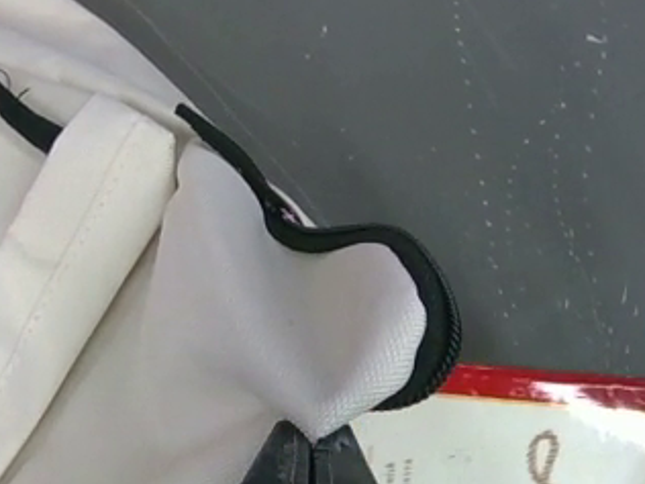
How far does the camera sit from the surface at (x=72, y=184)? The surface at (x=72, y=184) sits about 29 cm away.
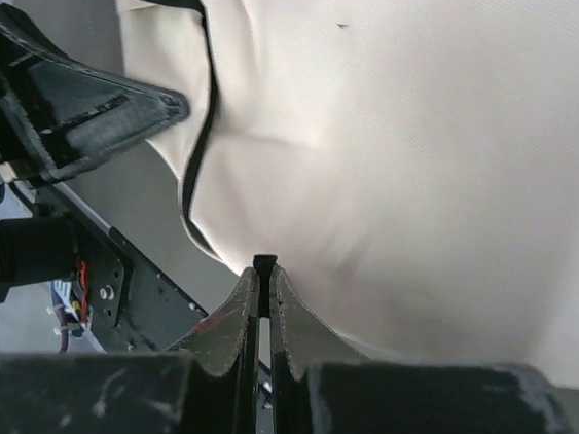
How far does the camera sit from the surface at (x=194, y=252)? The surface at (x=194, y=252) sits about 29 cm away.
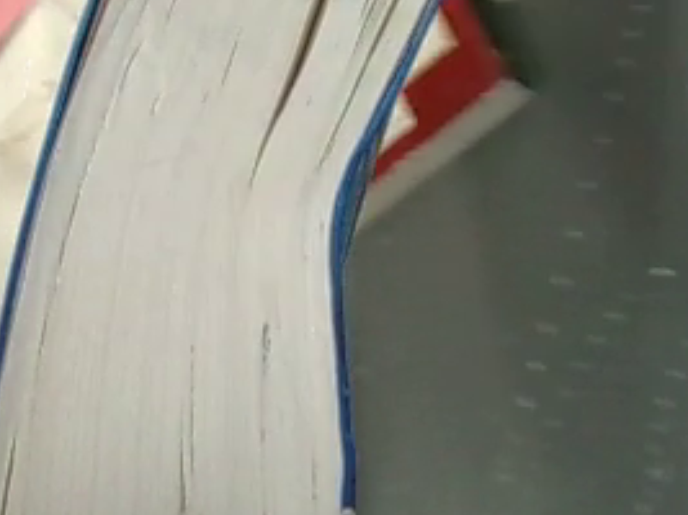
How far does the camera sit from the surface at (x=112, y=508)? The surface at (x=112, y=508) sits about 8 cm away.
